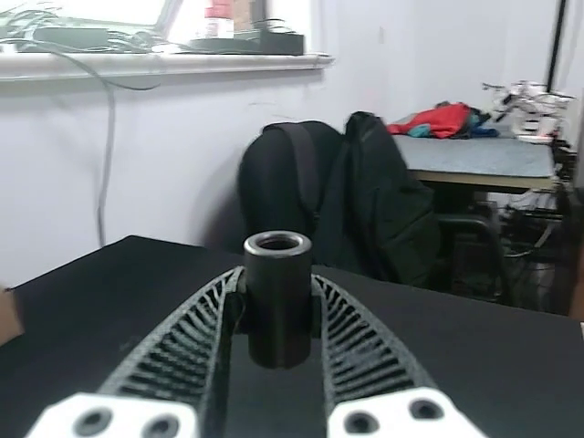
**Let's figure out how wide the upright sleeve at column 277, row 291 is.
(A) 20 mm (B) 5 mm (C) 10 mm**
A

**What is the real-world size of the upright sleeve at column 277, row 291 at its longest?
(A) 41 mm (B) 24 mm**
A

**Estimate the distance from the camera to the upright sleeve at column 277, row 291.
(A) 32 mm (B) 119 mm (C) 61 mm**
B

